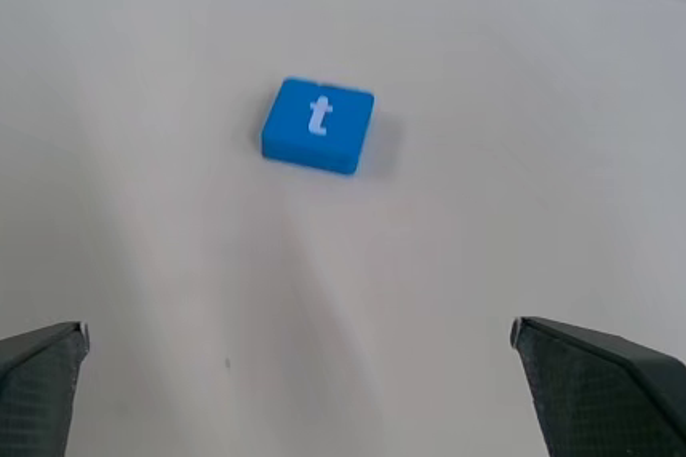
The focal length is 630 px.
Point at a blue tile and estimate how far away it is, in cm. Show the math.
Pixel: (319, 122)
Edge pixels: (269, 114), (365, 135)
Size in the image = sqrt((365 - 269)^2 + (135 - 114)^2) = 98 px
Real size: about 3.0 cm
Depth = focal length * real size / size in the image = 630 * 3.0 / 98 = 19.3 cm
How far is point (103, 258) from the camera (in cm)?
18.7
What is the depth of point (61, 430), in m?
0.09
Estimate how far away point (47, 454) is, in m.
0.08
